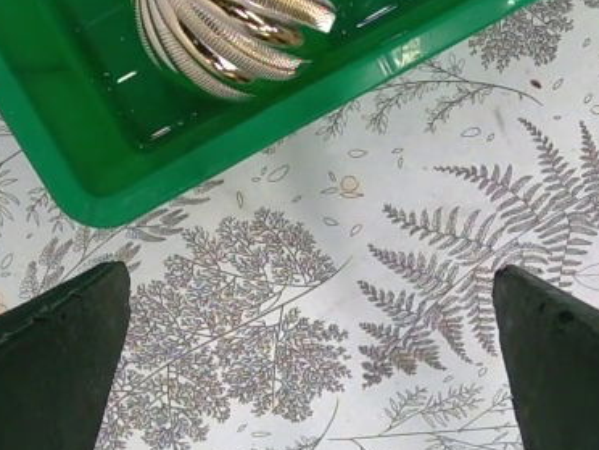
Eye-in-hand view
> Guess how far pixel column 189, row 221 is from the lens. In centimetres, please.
28.6 centimetres
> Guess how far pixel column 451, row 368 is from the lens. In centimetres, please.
30.5 centimetres
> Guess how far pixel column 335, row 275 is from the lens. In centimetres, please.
29.2 centimetres
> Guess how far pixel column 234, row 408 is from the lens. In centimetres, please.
30.9 centimetres
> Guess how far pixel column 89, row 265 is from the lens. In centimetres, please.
29.0 centimetres
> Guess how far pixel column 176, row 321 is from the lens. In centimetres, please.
29.7 centimetres
